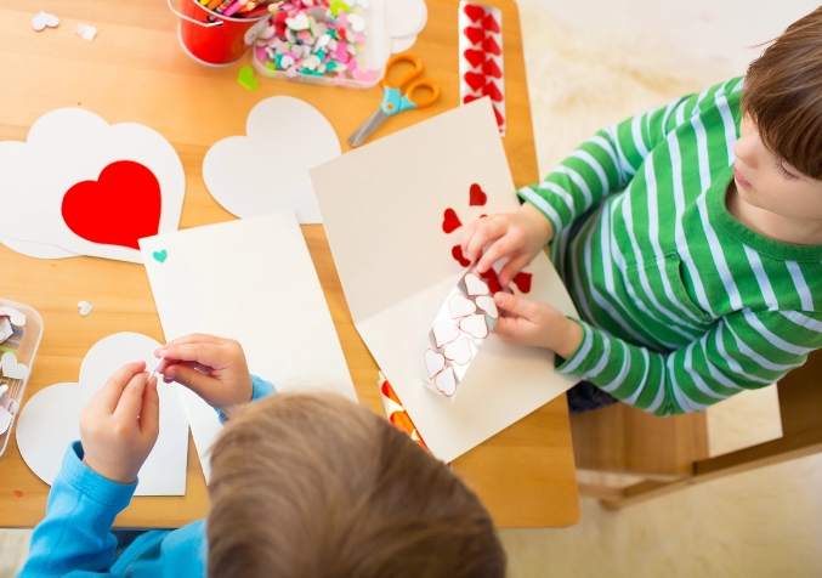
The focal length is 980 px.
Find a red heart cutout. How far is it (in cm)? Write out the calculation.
Position in the image: (115, 205)
Edges: (63, 219), (160, 193)
Apparent size = sqrt((160 - 63)^2 + (219 - 193)^2) = 100 px
Actual size: about 10.4 cm
Depth = focal length * actual size / apparent size = 980 * 10.4 / 100 = 101.9 cm
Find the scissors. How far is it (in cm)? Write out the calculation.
Position in the image: (397, 96)
Edges: (352, 146), (424, 64)
Apparent size = sqrt((424 - 352)^2 + (146 - 64)^2) = 109 px
Actual size: about 12.6 cm
Depth = focal length * actual size / apparent size = 980 * 12.6 / 109 = 113.3 cm
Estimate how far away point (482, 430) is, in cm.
103.6
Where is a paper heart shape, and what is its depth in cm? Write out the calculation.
Position in the image: (71, 400)
Edges: (23, 407), (187, 430)
Apparent size = sqrt((187 - 23)^2 + (430 - 407)^2) = 166 px
Actual size: about 16.0 cm
Depth = focal length * actual size / apparent size = 980 * 16.0 / 166 = 94.5 cm
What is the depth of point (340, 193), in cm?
105.1
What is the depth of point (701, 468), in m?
1.327
